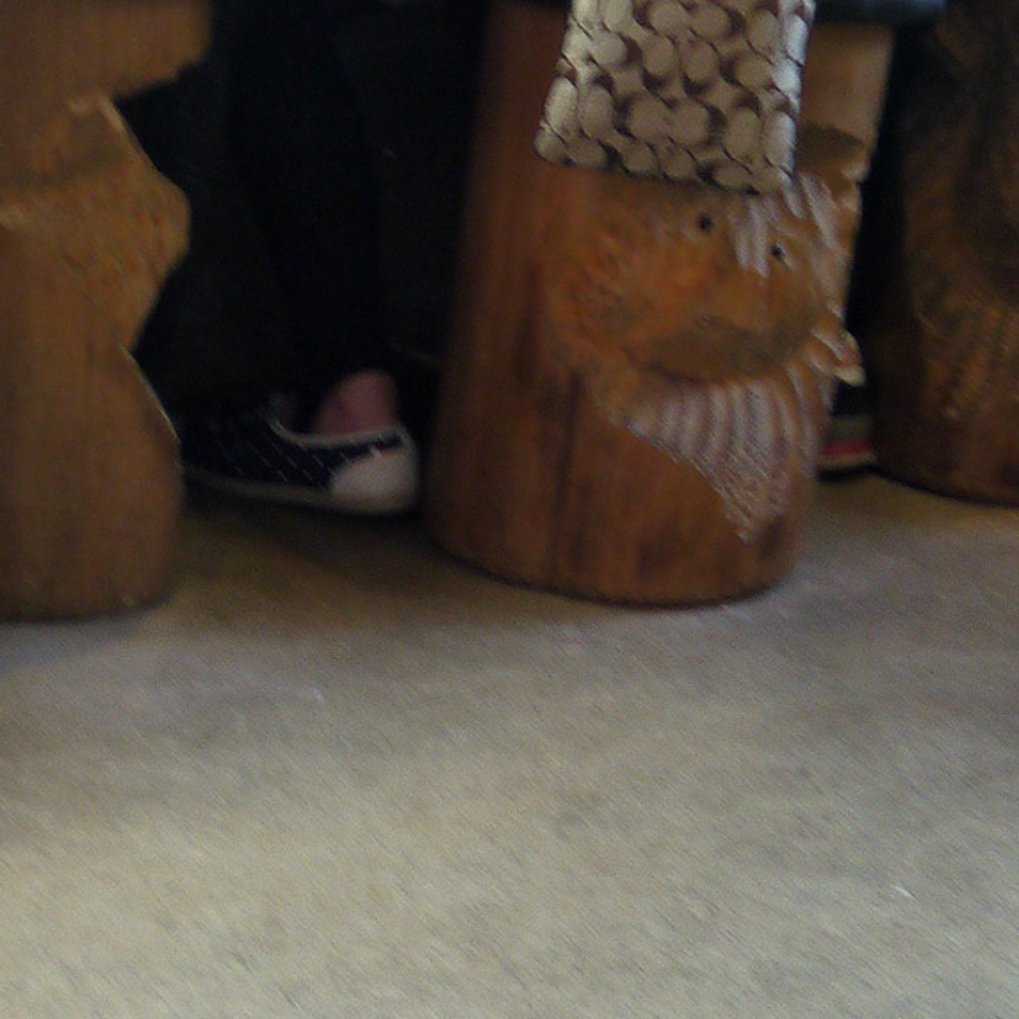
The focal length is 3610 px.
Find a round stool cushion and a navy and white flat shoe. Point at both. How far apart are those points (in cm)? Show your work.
Round stool cushion: at (831, 6), depth ≈ 258.2 cm
Navy and white flat shoe: at (301, 462), depth ≈ 276.6 cm
Offset across the image ≈ 51.1 cm
Depth offset = 276.6 - 258.2 = 18.4 cm
Straight-line distance = √(offset across the image² + depth offset²) = √(51.1² + 18.4²) = 54.3 cm
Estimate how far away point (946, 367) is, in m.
2.936
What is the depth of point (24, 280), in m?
2.447
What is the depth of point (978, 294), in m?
2.927
